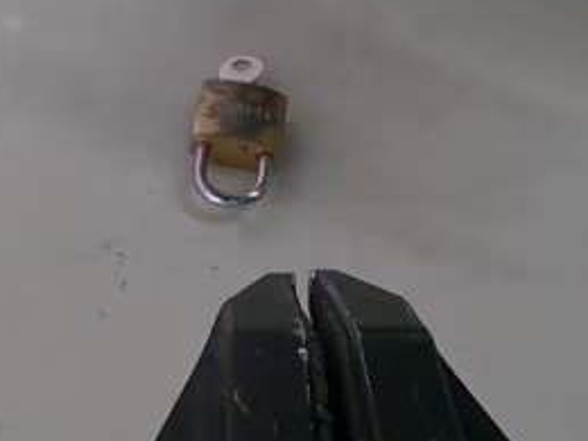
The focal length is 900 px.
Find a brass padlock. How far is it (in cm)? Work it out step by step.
Location: (236, 134)
Edge pixels: (192, 126), (282, 136)
Size in pixels = √((282 - 192)² + (136 - 126)²) = 91 px
True size ≈ 2.3 cm
Distance from the camera = focal length · true size / size in pixels = 900 · 2.3 / 91 = 22.7 cm
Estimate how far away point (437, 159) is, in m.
0.243
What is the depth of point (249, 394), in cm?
7.1
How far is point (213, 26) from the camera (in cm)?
26.5
